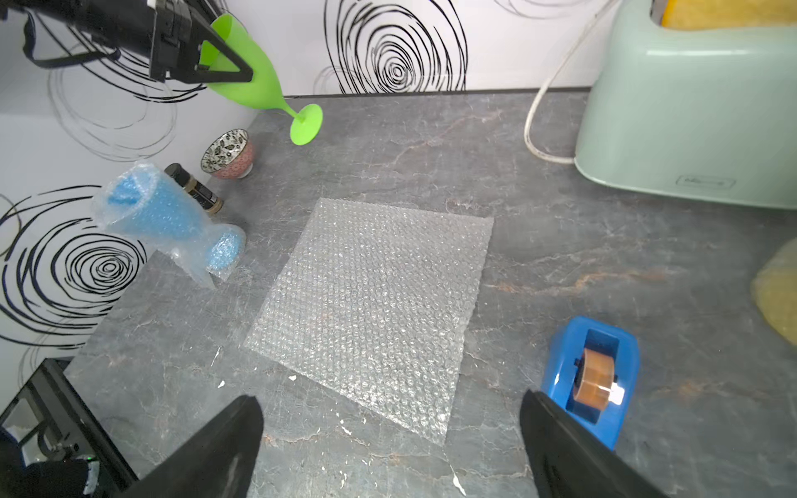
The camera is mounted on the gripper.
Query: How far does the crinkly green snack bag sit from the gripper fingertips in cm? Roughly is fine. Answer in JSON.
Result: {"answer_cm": null}
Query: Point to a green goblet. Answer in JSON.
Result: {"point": [248, 93]}
